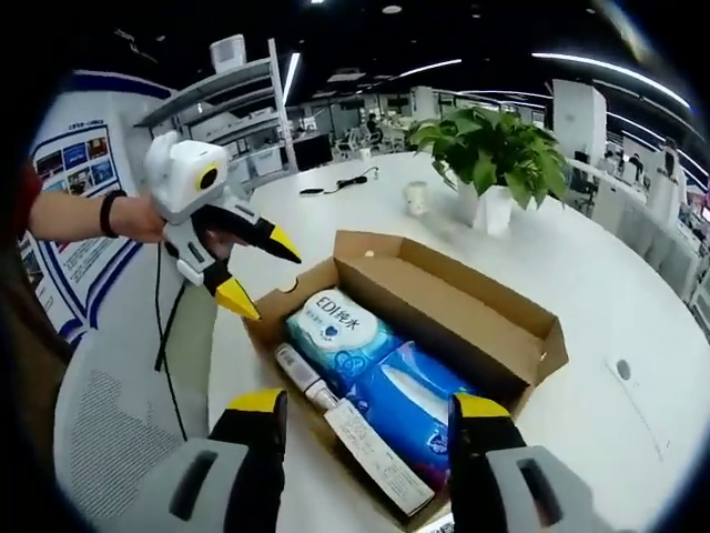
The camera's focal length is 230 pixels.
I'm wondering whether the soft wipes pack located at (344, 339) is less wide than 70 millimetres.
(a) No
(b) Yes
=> a
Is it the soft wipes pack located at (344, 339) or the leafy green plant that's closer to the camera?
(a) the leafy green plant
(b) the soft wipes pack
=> b
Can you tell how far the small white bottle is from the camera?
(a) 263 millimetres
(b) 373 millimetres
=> a
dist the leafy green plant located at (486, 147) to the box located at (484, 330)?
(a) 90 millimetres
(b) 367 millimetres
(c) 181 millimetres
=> b
